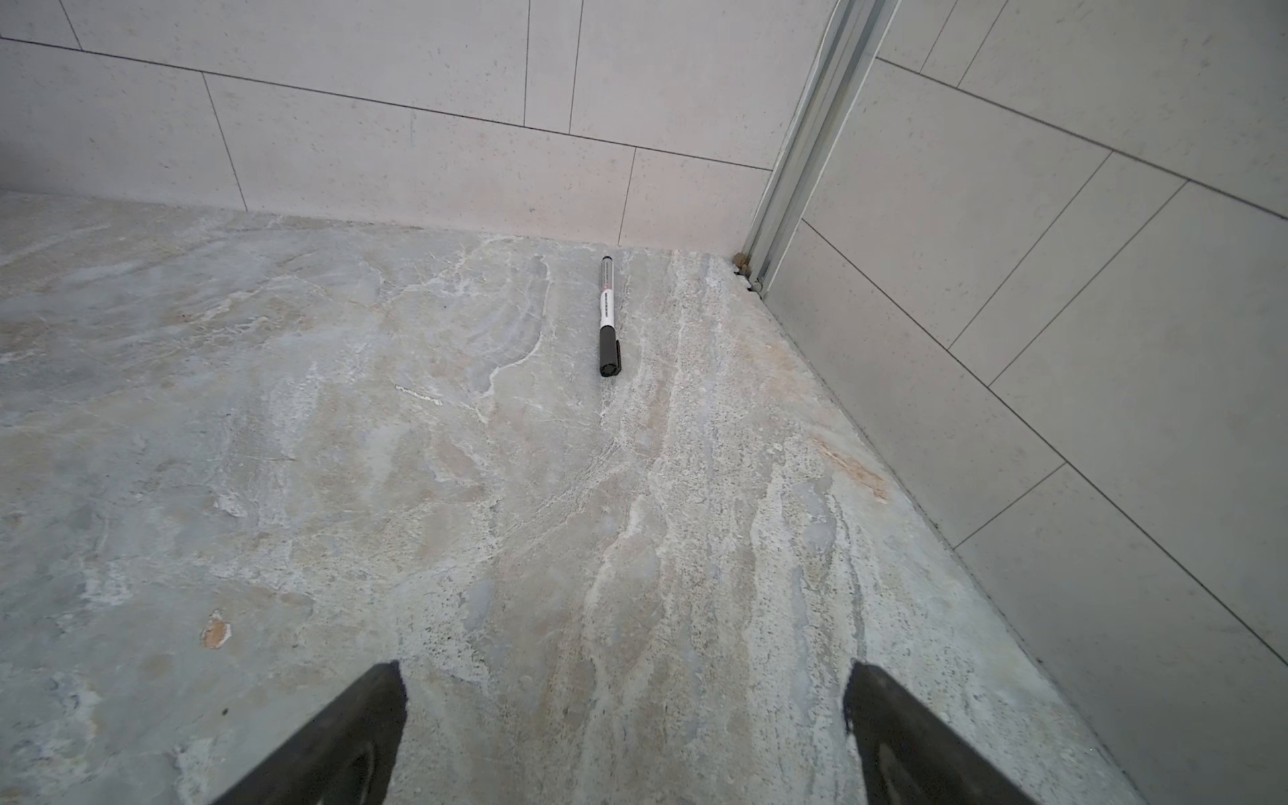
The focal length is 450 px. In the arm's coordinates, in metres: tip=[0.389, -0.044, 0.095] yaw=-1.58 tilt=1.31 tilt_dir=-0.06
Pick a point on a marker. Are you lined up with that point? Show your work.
Marker: pixel (607, 318)
Where the gripper would land if it went straight down: (587, 773)
Gap right in the image ≈ -0.007 m (measured in the arm's xy plane; from this camera angle, the point appears right of the landing spot)
Gap up in the image ≈ 0.249 m
Image right, in the arm's axes = (cos(yaw), sin(yaw)) = (cos(-1.58), sin(-1.58)) = (-0.009, -1.000)
Image up, in the arm's axes = (-sin(yaw), cos(yaw)) = (1.000, -0.009)
Move = gap right × image right + gap up × image up = -0.007 × (-0.009, -1.000) + 0.249 × (1.000, -0.009) = (0.249, 0.005) m
Goal = tip + move = (0.389, -0.044) + (0.249, 0.005) = (0.638, -0.039) m
Length of the move = √(0.249² + 0.005²) = 0.249 m
Lined up (within 0.02 m)? 0.249 ≥ 0.02, so no
